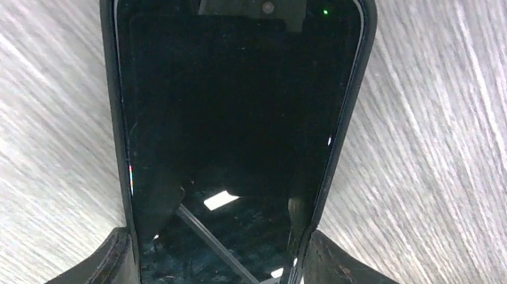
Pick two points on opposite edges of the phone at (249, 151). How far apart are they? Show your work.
True span: about 7.8 cm
Opposite edges: (117, 151), (339, 151)
Span in the image = 339 - 117 = 222 px
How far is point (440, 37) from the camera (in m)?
0.113
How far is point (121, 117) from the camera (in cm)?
11.1
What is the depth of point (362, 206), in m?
0.151
